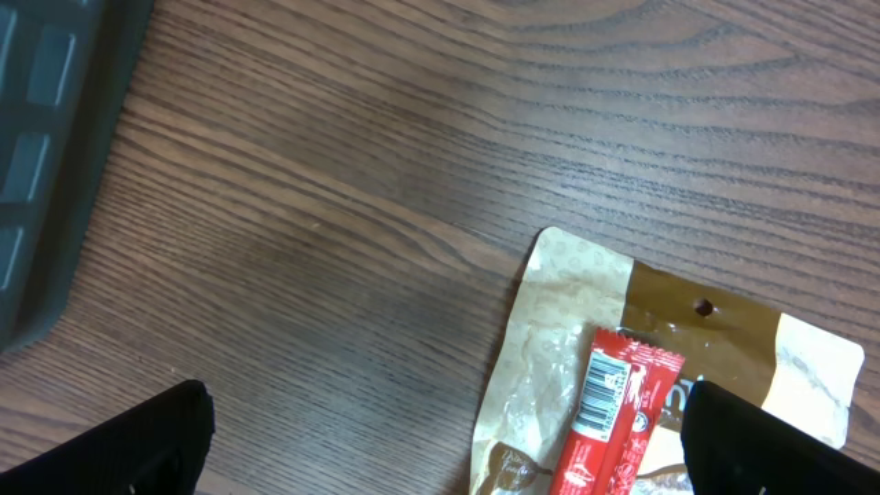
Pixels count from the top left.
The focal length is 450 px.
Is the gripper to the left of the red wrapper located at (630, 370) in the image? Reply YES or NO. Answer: YES
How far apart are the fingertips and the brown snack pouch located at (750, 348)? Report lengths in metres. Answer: 0.161m from the fingertips.
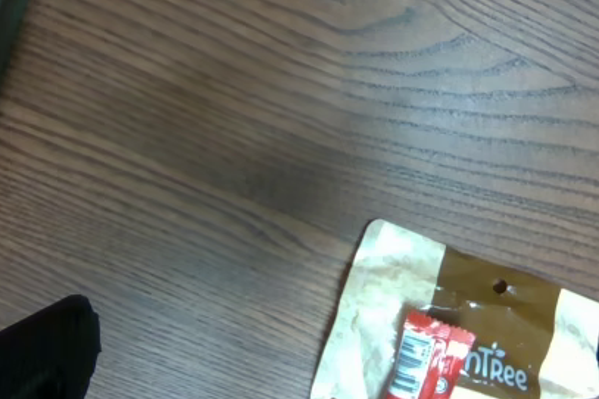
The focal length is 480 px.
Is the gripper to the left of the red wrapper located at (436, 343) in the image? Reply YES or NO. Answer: YES
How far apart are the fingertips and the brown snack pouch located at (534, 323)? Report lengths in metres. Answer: 0.200m from the fingertips.
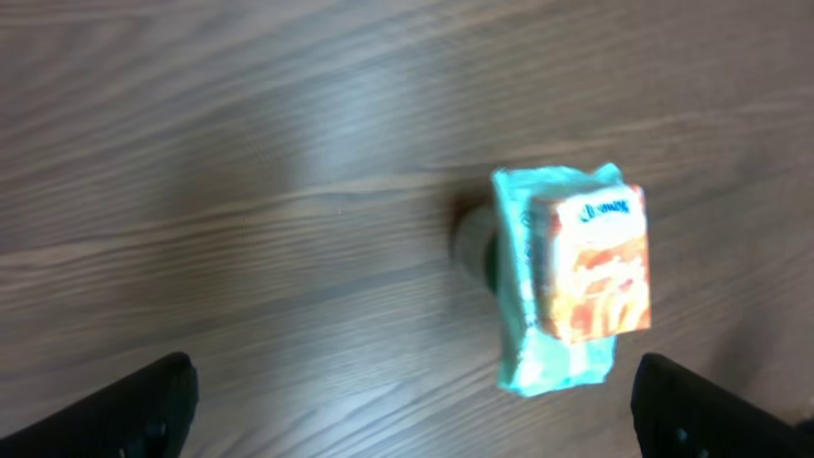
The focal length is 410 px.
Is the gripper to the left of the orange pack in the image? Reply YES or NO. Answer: YES
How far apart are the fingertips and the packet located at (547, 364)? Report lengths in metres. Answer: 0.157m from the fingertips.
